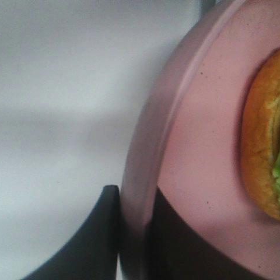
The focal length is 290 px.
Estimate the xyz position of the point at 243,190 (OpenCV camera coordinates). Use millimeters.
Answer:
(53, 26, 156)

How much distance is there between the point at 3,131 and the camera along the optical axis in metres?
0.173

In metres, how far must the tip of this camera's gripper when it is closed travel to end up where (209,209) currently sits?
0.046

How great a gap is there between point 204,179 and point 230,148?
0.021 m

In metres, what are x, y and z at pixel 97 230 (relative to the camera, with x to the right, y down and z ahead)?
(-0.012, 0.026, 0.084)

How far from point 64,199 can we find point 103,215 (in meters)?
0.112

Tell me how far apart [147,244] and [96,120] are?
0.117m

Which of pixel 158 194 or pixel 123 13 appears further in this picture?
pixel 123 13

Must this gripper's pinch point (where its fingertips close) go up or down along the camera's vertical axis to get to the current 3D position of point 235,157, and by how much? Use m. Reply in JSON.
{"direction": "up", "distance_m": 0.026}

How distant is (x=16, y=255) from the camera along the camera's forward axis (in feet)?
0.625

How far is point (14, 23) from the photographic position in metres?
0.164

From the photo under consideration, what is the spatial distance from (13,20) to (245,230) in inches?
6.81

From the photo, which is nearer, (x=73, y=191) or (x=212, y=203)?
(x=212, y=203)

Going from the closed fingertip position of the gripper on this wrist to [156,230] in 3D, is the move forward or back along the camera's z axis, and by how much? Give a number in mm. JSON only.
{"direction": "back", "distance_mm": 30}

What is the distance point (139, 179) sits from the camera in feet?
0.293

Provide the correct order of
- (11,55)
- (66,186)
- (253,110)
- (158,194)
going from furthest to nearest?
(66,186), (11,55), (253,110), (158,194)

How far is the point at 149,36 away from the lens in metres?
0.198

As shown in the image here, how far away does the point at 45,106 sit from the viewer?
180 millimetres

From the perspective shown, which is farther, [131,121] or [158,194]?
[131,121]

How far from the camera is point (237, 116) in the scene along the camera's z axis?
0.147 meters

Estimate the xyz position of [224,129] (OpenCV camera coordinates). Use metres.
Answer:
(0.041, -0.005, 0.144)

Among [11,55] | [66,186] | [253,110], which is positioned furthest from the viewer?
[66,186]

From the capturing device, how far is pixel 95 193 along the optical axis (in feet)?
0.668

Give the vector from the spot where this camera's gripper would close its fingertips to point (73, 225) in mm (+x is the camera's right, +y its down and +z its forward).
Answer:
(-44, 24, 85)

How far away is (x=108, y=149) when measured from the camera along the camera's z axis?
0.655 ft

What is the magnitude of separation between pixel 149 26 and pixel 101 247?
16.0cm
